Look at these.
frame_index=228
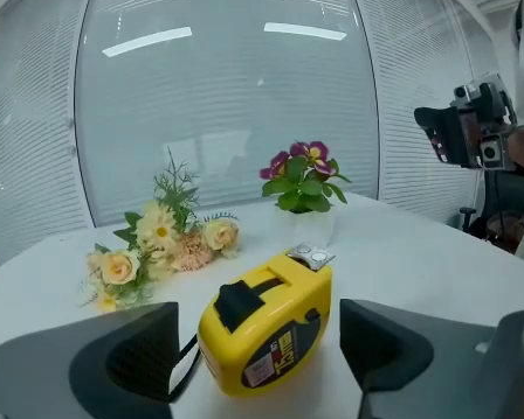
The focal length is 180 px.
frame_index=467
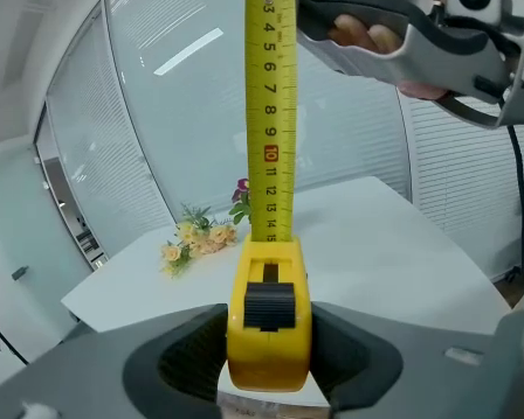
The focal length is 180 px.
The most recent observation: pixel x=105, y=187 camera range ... 95 cm
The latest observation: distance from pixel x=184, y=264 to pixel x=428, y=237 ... 52 cm
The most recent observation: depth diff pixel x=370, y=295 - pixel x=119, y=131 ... -57 cm
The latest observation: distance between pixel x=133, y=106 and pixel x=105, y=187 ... 59 cm
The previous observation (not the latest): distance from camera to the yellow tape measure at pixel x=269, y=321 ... 7 cm
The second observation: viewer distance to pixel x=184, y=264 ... 41 cm
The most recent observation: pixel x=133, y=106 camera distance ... 70 cm
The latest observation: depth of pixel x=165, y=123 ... 70 cm
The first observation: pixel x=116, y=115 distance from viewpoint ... 43 cm
